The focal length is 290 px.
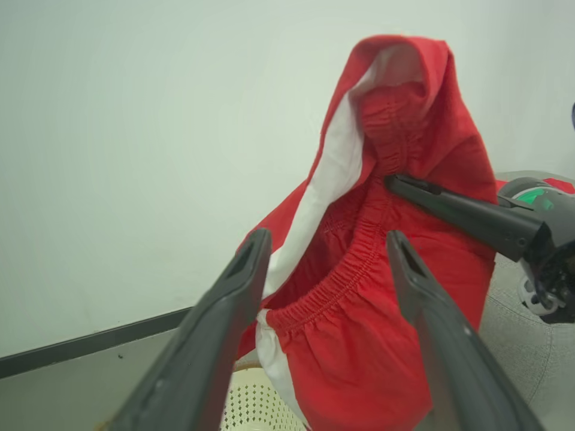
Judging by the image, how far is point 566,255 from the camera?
13.4 centimetres

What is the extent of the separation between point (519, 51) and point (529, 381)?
100.0cm

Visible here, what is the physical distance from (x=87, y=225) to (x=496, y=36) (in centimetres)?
113.5

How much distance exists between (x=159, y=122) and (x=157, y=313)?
0.43 meters

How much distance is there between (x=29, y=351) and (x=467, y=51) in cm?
126.5

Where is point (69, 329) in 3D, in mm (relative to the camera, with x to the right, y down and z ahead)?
(-445, 235, 622)

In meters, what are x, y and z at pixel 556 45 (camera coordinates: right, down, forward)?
(0.967, -0.622, 0.911)

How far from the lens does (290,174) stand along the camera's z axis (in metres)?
0.70

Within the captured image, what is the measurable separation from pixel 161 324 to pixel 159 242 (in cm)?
21.7

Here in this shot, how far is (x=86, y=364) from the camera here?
0.63 meters

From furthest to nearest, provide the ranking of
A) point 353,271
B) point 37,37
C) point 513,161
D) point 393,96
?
point 513,161 > point 37,37 > point 353,271 > point 393,96

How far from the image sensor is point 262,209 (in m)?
0.70

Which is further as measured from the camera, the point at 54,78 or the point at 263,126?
the point at 263,126

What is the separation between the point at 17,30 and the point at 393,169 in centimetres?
54.3

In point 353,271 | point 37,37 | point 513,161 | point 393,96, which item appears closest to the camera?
point 393,96

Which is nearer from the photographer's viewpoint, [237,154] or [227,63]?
[227,63]

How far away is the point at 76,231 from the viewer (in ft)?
1.83

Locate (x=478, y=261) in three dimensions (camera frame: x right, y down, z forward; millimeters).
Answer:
(118, 28, 162)

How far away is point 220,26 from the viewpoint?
0.52m

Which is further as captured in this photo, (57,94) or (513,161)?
(513,161)

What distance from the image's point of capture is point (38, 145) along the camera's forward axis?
1.585ft

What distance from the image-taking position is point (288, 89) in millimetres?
611

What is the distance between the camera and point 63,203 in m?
0.53
